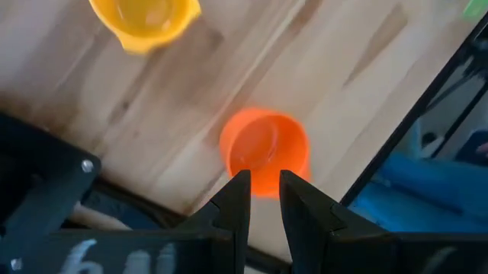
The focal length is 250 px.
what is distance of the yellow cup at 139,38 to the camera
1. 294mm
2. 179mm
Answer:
2
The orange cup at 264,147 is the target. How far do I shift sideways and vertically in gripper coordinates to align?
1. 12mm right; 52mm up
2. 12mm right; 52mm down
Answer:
2
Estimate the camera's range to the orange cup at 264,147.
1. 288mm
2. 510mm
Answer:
1
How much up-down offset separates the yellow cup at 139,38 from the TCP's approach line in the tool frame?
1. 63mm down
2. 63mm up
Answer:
2
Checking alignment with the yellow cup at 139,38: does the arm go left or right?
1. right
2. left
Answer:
2
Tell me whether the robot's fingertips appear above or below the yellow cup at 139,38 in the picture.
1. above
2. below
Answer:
2
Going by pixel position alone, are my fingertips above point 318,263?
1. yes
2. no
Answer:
1
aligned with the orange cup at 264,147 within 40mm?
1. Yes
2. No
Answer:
2
